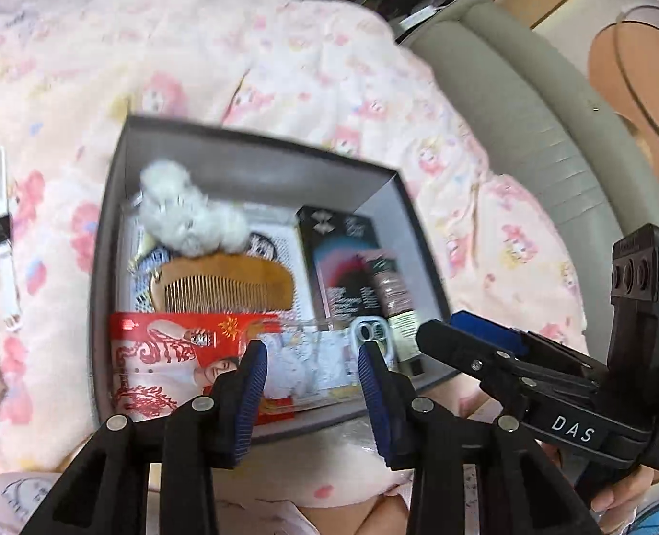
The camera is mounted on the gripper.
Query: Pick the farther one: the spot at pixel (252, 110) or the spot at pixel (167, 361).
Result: The spot at pixel (252, 110)
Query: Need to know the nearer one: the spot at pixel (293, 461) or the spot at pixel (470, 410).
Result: The spot at pixel (293, 461)
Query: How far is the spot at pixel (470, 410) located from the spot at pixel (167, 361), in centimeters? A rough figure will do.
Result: 37 centimeters
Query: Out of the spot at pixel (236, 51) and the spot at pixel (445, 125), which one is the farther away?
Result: The spot at pixel (445, 125)
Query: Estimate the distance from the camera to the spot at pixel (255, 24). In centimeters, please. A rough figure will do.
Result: 52 centimeters
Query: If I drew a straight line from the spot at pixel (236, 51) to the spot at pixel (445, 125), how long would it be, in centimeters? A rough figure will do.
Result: 49 centimeters
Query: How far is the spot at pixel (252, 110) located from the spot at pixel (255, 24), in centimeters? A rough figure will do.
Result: 41 centimeters
